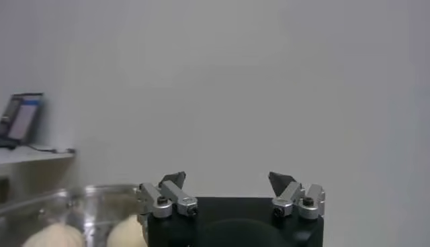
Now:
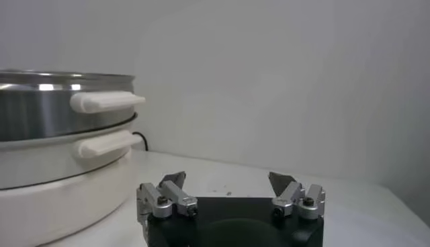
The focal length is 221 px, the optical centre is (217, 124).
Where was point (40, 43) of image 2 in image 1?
[119, 134]
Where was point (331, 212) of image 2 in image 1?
out of view
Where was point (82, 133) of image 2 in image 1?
out of view
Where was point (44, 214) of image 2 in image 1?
out of view
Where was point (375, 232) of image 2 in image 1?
out of view
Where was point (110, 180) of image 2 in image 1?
out of view
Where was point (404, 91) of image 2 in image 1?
out of view
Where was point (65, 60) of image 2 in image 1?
[137, 151]
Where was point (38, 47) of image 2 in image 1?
[117, 137]
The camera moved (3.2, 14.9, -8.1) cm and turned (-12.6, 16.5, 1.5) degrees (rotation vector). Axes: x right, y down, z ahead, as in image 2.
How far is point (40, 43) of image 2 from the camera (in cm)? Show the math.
Same point in image 1: (119, 134)
Lens distortion: small
Without the rotation = (119, 134) rotated by (12.6, -16.5, -1.5) degrees = (26, 86)
Shift in y = 86 − 43 = 43 px
Pixels from centre = 86 − 124 = -38 px
Depth = (focal length × move down − pixels from centre × move ahead) ÷ shift = (221 × 14.9 − (-38) × (-8.1)) ÷ 43 = (3292.9 − 307.8) ÷ 43 = 2985.1 ÷ 43 = 69.4 cm
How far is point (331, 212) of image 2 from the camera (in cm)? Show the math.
Same point in image 1: out of view, so can't triangulate
Depth ≈ 39.6 cm
